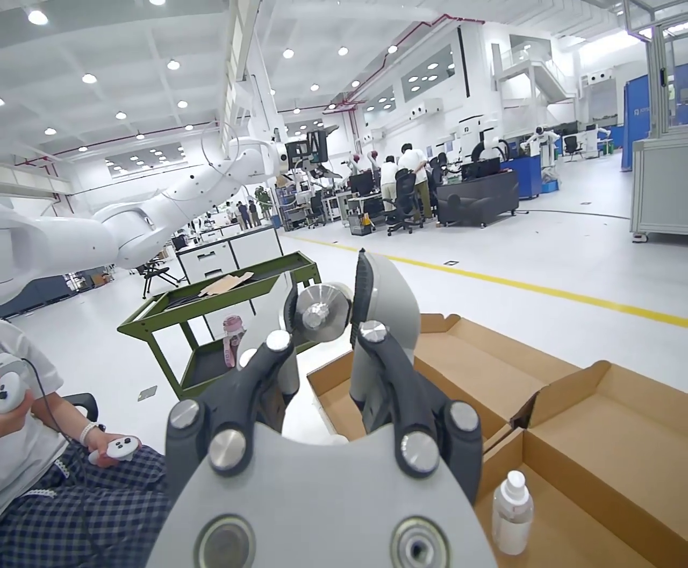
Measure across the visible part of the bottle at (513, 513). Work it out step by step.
True size: about 4.1 cm
Opposite edges: (491, 512), (533, 514)
Apparent size = sqrt((533 - 491)^2 + (514 - 512)^2) = 42 px
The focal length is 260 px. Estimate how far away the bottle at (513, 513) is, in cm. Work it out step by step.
Depth = focal length * true size / apparent size = 260 * 4.1 / 42 = 25.4 cm
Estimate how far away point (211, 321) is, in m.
2.077
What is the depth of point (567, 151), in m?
5.537
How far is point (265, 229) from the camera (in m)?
2.028
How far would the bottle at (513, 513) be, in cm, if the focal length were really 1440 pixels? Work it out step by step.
Depth = focal length * true size / apparent size = 1440 * 4.1 / 42 = 140.6 cm
